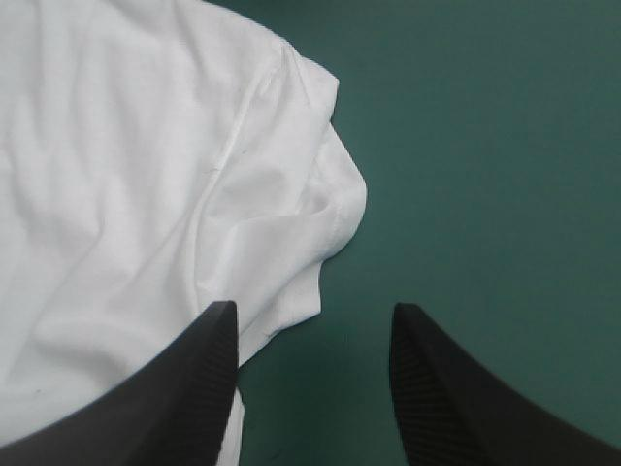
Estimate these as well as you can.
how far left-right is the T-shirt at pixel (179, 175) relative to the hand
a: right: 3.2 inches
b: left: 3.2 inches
b
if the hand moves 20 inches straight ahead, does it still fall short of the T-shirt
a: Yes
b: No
b
